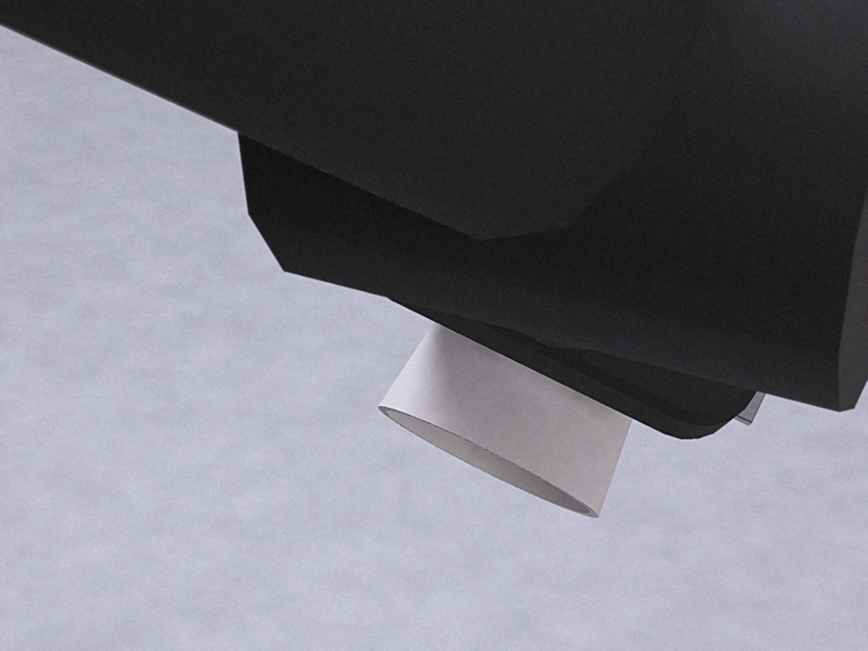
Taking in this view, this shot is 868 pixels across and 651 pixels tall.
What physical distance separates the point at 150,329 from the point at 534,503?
586 millimetres

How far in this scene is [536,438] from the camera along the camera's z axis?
474 millimetres

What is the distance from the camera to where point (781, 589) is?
173.9cm

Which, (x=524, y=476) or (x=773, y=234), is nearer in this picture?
(x=773, y=234)

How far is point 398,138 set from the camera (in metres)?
0.219

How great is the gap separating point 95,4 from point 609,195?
0.090m

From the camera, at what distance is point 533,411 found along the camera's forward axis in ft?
1.558

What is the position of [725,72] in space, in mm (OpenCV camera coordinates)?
(40, -35, 236)

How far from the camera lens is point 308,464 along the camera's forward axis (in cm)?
189.7

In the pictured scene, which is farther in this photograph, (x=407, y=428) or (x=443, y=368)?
(x=407, y=428)

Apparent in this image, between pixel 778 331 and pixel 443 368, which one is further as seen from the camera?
pixel 443 368

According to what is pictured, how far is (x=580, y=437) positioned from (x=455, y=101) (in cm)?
27.4

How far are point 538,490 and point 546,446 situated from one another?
0.201 feet

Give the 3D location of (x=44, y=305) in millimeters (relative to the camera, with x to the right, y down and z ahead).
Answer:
(-499, -26, 2200)

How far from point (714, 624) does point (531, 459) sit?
1259mm

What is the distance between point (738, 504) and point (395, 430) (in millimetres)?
396

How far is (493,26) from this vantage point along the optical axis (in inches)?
8.22

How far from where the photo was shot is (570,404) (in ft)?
1.570

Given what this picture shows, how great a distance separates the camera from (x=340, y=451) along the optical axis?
1.925m

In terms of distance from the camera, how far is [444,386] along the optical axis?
18.95 inches

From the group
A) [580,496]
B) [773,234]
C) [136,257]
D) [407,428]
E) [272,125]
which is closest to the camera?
[272,125]

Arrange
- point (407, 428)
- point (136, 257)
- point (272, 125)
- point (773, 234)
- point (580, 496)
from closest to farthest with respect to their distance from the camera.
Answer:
point (272, 125) → point (773, 234) → point (580, 496) → point (407, 428) → point (136, 257)

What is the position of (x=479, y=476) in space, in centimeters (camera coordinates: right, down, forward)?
(5.0, 16.6, 189.6)
